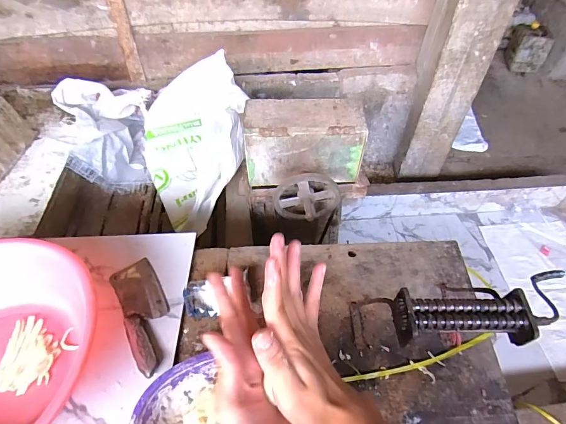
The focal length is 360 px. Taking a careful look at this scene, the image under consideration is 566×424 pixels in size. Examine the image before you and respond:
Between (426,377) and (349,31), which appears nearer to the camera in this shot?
(426,377)

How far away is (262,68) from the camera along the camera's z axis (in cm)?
173.1

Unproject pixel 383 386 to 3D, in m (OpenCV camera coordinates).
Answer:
(0.183, 0.316, 0.640)

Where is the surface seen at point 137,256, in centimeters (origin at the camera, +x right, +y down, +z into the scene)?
(-31.7, 9.9, 83.2)

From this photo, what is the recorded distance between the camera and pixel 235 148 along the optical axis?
1.175 metres

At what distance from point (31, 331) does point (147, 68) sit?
4.276 ft

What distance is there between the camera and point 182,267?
798 mm

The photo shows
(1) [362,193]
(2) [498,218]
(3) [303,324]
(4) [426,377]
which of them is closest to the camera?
(3) [303,324]

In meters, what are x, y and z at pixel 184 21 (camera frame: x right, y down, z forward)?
(-0.409, -0.802, 1.564)

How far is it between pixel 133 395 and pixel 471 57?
5.666 ft

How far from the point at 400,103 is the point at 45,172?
160.8cm

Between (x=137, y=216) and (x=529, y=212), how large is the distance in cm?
195.8

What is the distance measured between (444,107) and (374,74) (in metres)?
0.390

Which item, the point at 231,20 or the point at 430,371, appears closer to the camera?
the point at 430,371

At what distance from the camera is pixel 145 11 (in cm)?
152.2

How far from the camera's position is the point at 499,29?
1420mm

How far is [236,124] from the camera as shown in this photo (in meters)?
1.158

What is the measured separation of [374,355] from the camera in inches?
26.43

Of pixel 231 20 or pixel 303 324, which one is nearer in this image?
pixel 303 324

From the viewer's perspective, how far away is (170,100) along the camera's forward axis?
1.526m

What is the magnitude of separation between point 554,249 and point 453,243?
137.2 cm

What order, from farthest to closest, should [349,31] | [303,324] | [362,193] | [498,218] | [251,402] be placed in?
[498,218]
[349,31]
[362,193]
[303,324]
[251,402]

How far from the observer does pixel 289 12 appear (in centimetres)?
156.7
